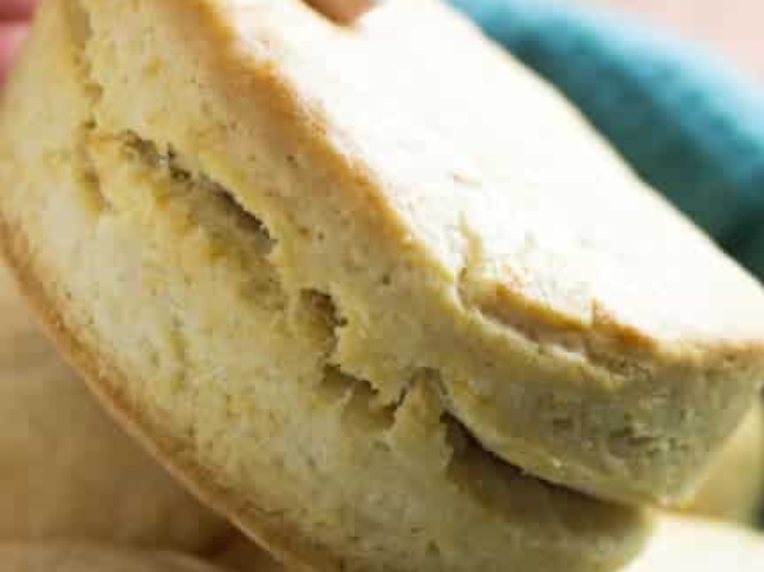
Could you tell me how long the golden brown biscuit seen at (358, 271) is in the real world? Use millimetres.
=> Around 65 millimetres long.
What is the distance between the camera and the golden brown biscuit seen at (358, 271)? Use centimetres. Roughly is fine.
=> It's 21 centimetres away.
